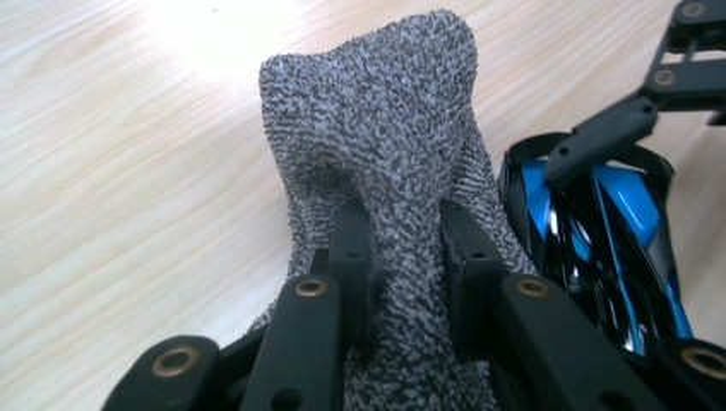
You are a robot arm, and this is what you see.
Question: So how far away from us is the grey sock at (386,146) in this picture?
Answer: 78 millimetres.

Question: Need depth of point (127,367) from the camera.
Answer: It's about 139 millimetres away.

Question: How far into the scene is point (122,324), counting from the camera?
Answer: 145 millimetres from the camera.

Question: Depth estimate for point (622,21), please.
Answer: 231 millimetres from the camera.

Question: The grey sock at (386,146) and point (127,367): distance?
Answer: ~133 millimetres

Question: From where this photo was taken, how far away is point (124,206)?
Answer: I'd estimate 166 millimetres.

